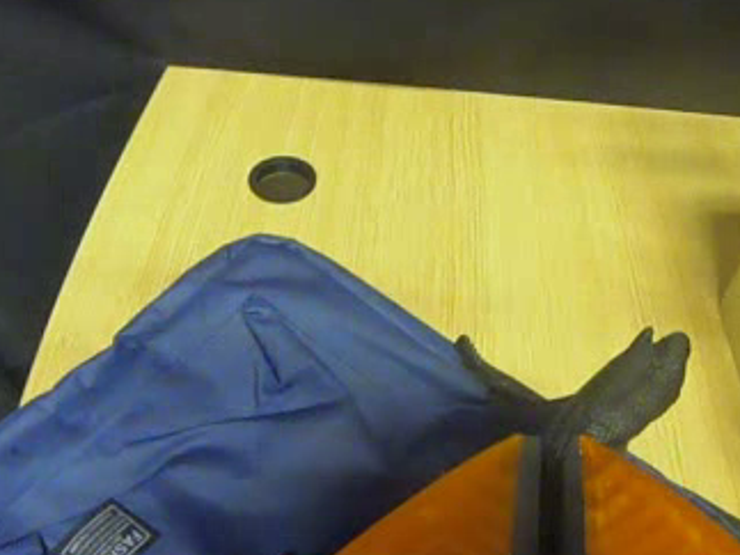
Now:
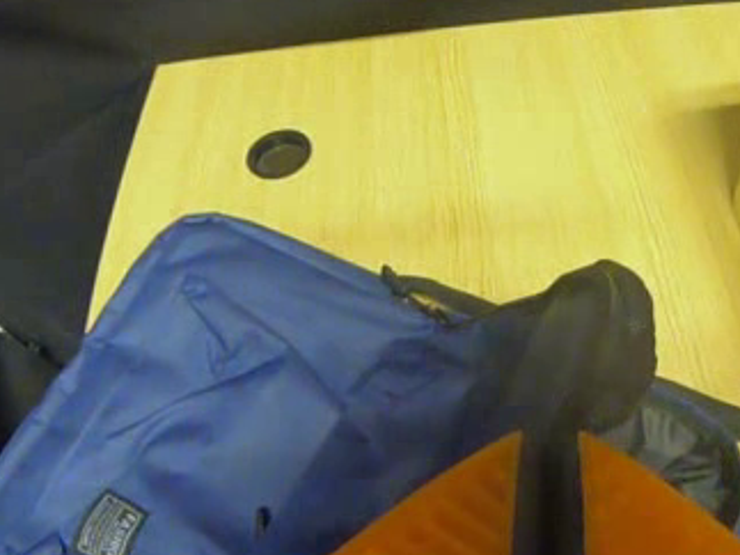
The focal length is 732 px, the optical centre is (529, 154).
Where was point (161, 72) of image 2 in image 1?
[171, 73]
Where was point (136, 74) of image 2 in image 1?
[145, 69]
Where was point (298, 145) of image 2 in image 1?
[303, 175]
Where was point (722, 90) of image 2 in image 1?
[721, 197]
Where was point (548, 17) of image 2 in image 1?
[565, 95]
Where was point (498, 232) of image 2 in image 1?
[494, 295]
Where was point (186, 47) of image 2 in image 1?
[204, 53]
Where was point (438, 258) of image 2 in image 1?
[428, 307]
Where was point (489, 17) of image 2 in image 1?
[509, 84]
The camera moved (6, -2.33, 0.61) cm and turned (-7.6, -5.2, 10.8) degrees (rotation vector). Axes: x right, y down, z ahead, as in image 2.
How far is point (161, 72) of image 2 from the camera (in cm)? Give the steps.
In image 1: (171, 73)
Lens distortion: too large to triangulate
Depth ≈ 69.4 cm
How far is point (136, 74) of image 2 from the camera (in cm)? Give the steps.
In image 1: (145, 69)
Lens distortion: too large to triangulate
Depth ≈ 68.8 cm
